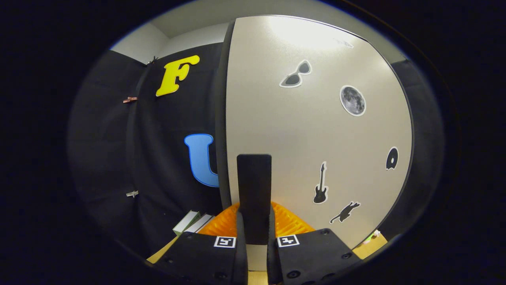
From the camera, how far is the black upright handle at column 254, row 186 (m)? Answer: 0.109
how far away is the black upright handle at column 254, row 186 from the cabinet door at column 316, row 130
I need it in m. Answer: 0.094
Tell me how far into the scene the cabinet door at column 316, row 130 sits, measured from the camera. I need it in m. Answer: 0.132
Distance from the point at column 224, row 158 to the point at column 314, row 75 (m)? Answer: 0.160
what depth is the point at column 363, row 184 at
I need it in m. Answer: 0.131
